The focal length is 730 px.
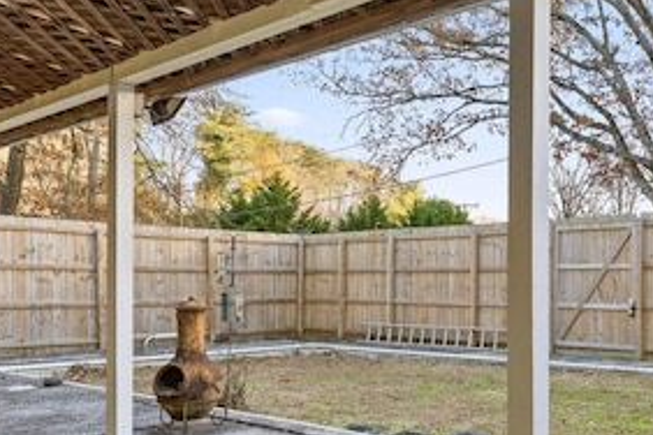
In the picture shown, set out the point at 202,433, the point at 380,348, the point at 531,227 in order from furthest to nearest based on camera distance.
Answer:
the point at 380,348
the point at 202,433
the point at 531,227

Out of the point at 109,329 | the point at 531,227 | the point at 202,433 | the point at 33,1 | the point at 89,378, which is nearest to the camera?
the point at 531,227

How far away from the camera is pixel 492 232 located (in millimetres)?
11345

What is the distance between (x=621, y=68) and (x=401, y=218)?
657cm

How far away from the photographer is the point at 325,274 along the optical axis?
14.0 metres

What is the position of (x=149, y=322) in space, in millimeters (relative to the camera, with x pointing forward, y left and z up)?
(12367, 2691, -1712)

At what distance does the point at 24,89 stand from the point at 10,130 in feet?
2.35

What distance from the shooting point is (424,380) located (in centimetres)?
830

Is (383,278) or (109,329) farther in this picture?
(383,278)

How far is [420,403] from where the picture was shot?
6716mm

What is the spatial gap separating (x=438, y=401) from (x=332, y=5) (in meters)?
4.96

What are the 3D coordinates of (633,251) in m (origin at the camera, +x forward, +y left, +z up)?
(9.56, -4.26, -0.44)

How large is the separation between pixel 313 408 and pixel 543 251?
16.3 ft

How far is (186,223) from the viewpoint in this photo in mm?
18987

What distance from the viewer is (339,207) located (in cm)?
2272

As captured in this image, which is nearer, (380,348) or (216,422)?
(216,422)

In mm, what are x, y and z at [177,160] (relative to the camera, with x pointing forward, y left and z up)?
(18637, 3331, 1265)

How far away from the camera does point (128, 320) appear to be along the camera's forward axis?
3.77 meters

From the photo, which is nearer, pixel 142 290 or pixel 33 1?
pixel 33 1

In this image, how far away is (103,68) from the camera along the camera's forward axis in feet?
12.7

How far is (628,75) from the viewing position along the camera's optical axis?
1280 centimetres

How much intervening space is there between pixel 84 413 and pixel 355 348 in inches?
232

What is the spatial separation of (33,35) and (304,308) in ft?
36.5
